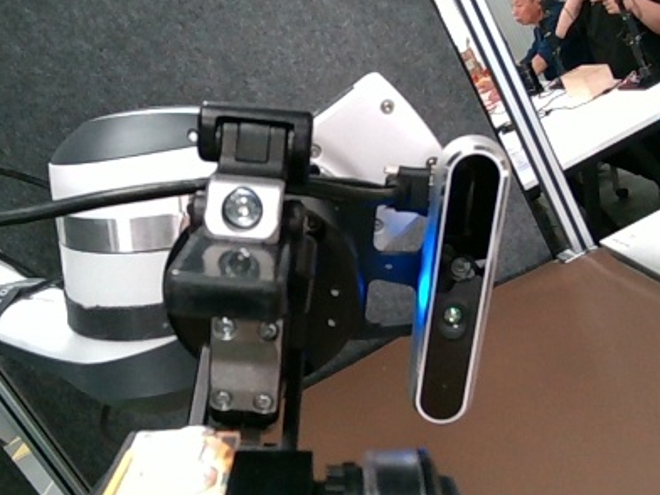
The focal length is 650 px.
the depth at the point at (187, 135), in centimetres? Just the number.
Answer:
29.2
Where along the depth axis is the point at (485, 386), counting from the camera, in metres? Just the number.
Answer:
1.033
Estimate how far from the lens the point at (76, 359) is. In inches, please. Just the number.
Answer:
13.2
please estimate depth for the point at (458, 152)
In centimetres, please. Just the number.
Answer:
19.0
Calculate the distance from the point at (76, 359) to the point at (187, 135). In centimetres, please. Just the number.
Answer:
13.4
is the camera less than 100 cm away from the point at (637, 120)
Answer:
no
